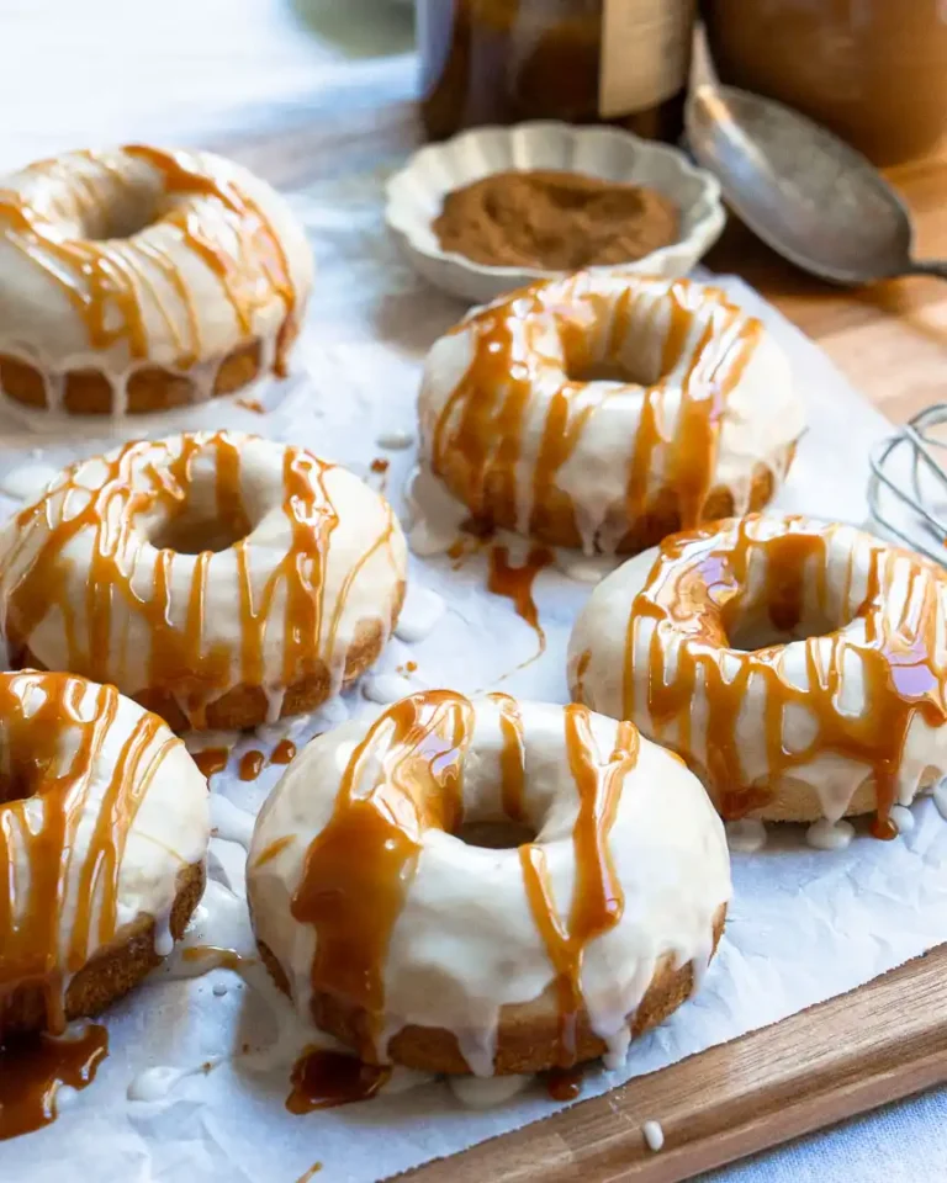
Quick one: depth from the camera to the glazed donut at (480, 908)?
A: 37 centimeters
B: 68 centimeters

A

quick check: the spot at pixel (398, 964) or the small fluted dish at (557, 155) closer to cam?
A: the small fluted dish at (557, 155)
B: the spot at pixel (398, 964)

B

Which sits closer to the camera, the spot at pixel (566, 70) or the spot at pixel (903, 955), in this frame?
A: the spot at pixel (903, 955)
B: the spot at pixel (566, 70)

A

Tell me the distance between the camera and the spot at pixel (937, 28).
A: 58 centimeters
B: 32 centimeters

A

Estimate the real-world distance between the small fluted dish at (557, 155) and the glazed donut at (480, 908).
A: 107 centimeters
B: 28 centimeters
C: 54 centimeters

B

